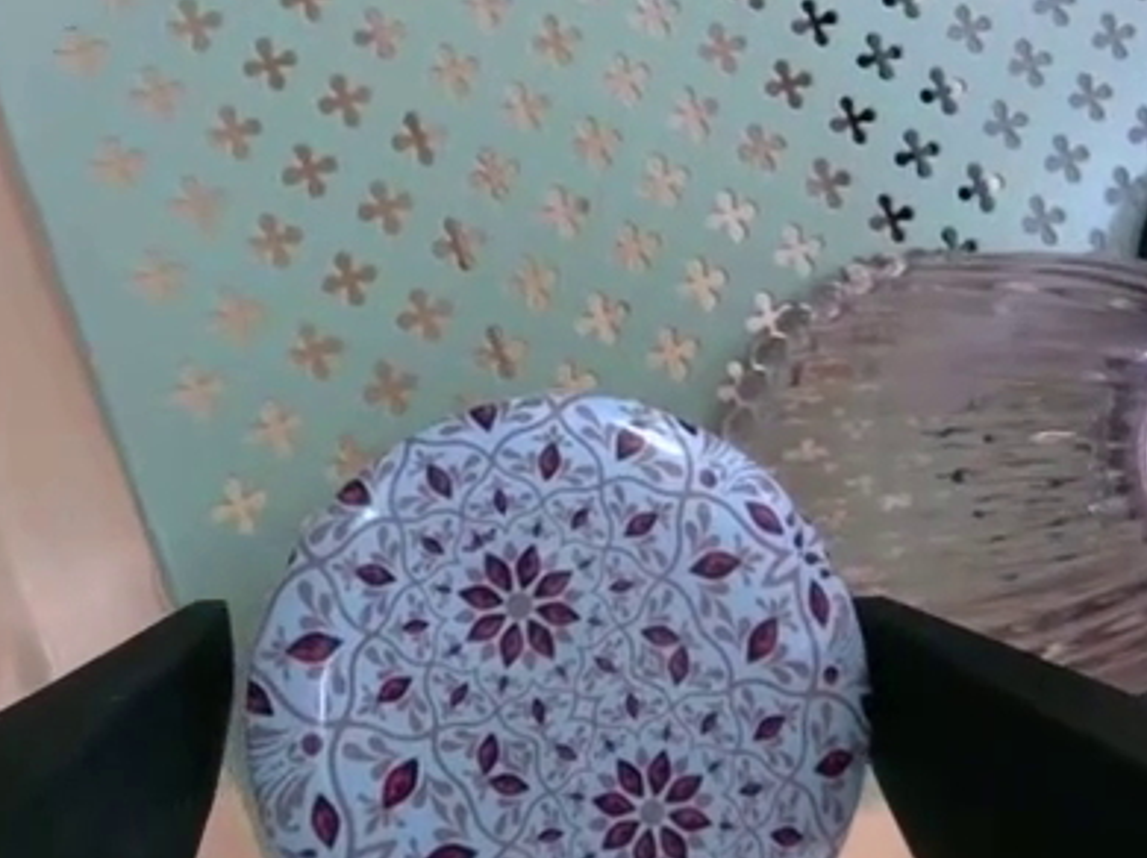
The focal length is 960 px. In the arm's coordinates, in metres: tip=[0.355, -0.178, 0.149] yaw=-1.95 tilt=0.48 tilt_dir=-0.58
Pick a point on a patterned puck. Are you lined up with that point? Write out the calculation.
Patterned puck: at (548, 709)
Spot straight below the gripper: (566, 657)
Offset right in the image ≈ -0.005 m
Offset up in the image ≈ -0.003 m
Image right, in the arm's axes = (cos(yaw), sin(yaw)) = (cos(-1.95), sin(-1.95)) = (-0.370, -0.929)
Image up, in the arm's axes = (-sin(yaw), cos(yaw)) = (0.929, -0.370)
Move = offset right × image right + offset up × image up = -0.005 × (-0.370, -0.929) + (-0.003) × (0.929, -0.370) = (-0.001, 0.006) m
Target = tip + move = (0.355, -0.178) + (-0.001, 0.006) = (0.354, -0.172) m
Length of the move = √((-0.001)² + 0.006²) = 0.006 m
Lined up (within 0.02 m)? 0.006 < 0.02, so yes
